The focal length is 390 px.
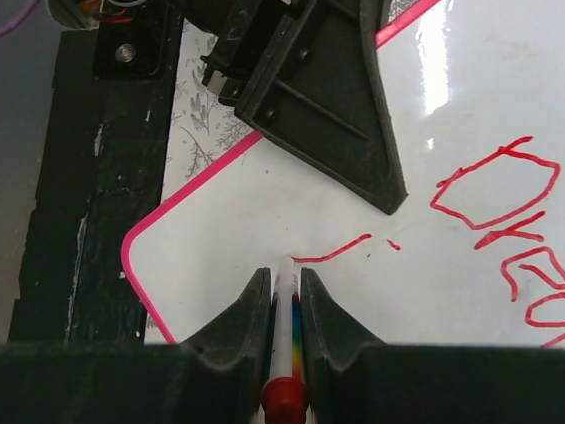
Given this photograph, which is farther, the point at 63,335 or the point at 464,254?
the point at 63,335

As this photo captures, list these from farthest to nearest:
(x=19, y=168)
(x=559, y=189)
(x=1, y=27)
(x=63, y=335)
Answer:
(x=1, y=27) > (x=19, y=168) > (x=63, y=335) > (x=559, y=189)

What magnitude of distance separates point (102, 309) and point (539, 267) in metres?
0.318

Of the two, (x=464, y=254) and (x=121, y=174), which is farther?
(x=121, y=174)

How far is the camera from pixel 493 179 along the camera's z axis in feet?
0.548

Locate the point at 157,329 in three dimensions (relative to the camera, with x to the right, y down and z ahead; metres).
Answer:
(-0.102, 0.096, 0.318)

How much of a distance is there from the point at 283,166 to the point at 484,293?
11.3cm

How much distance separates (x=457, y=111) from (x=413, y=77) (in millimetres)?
24

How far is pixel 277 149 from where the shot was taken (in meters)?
0.200

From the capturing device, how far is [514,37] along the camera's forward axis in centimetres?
15.5

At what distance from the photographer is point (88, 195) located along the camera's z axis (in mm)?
360

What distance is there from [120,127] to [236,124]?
11.2 cm

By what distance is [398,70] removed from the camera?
172mm

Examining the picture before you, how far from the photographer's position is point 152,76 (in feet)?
1.245

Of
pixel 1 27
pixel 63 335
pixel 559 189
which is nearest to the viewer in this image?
pixel 559 189

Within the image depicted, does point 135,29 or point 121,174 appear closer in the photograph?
point 121,174

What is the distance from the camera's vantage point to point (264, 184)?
0.206 m

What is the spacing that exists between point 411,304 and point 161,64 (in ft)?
1.058

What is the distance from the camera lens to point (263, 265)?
0.215 metres

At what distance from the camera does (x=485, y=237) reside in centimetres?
17.2

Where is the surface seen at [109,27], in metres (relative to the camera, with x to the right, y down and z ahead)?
(-0.171, -0.182, 0.395)

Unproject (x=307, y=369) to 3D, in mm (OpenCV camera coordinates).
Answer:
(6, 36, 87)

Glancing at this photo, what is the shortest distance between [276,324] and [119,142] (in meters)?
0.316
